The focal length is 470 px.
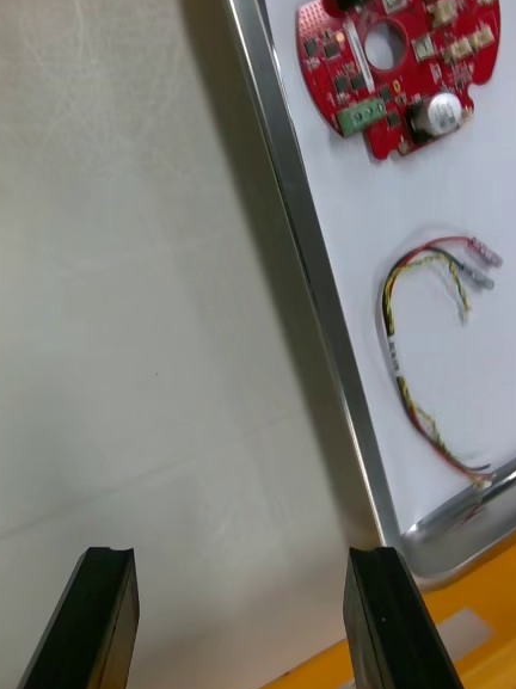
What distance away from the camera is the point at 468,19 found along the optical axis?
202 millimetres

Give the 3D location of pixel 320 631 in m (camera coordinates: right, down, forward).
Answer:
(0.037, 0.168, 0.280)

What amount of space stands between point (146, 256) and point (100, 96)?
0.059m

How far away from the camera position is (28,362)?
0.178 meters

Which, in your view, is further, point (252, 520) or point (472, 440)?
point (472, 440)

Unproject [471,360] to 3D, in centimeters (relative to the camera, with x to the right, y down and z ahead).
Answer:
(12.1, 0.9, 27.1)

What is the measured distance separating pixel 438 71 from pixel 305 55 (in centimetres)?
6.4

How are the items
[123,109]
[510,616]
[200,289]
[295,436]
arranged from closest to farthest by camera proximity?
[123,109]
[200,289]
[295,436]
[510,616]

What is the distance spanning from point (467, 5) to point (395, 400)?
0.186m

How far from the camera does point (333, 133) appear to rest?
0.205m

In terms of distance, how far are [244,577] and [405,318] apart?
6.23 inches

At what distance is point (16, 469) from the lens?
0.613ft

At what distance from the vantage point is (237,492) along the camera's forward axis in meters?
0.232

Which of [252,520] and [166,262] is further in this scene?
[252,520]

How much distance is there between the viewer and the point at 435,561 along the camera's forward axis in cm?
29.1

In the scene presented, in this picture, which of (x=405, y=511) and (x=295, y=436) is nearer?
(x=295, y=436)

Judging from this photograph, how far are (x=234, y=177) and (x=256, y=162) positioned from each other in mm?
11

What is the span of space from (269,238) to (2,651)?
215mm

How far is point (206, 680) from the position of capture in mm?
252

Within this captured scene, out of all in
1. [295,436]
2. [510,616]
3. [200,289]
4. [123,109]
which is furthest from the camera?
[510,616]

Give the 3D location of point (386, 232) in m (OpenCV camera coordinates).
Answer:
(0.062, -0.054, 0.228)

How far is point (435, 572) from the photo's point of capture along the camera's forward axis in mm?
290

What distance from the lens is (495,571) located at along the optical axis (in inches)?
11.79
